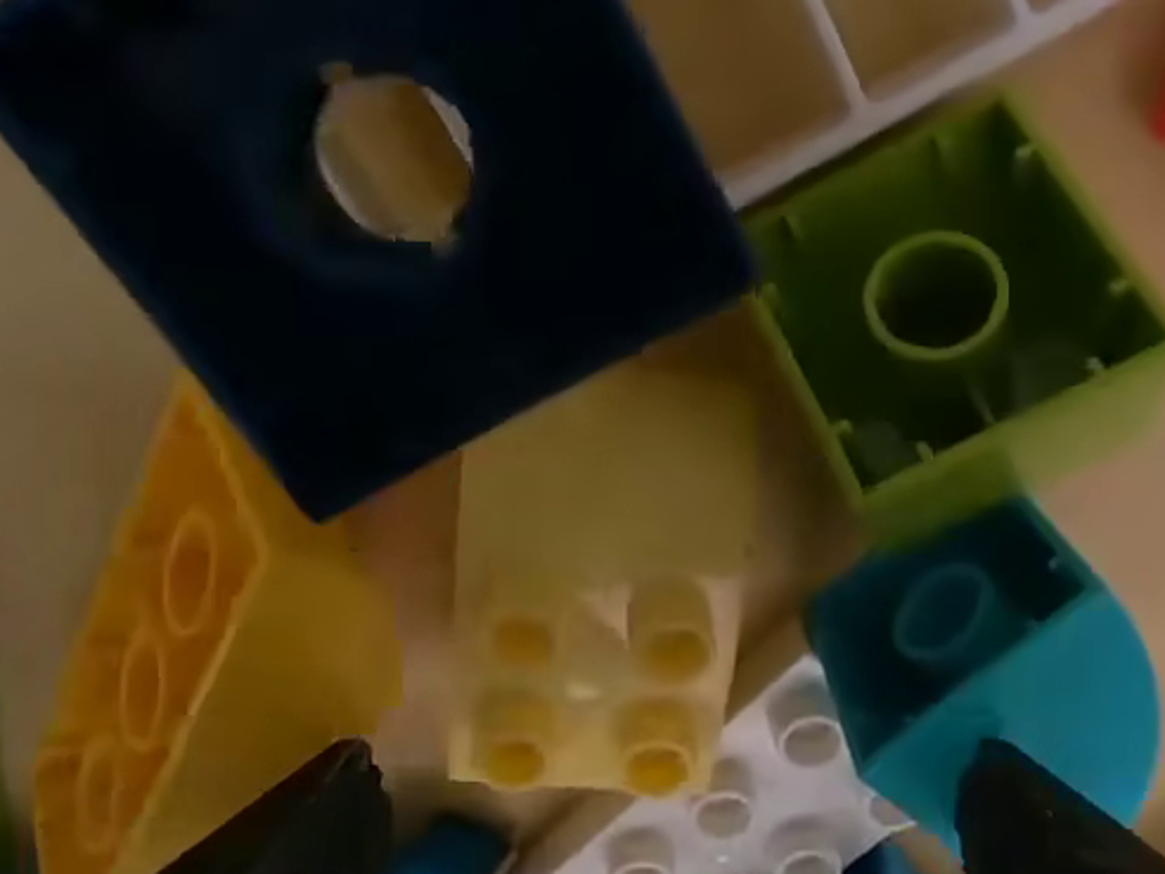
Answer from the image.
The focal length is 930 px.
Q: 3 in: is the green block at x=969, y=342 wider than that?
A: No.
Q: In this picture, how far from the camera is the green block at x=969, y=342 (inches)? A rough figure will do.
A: 3 in.
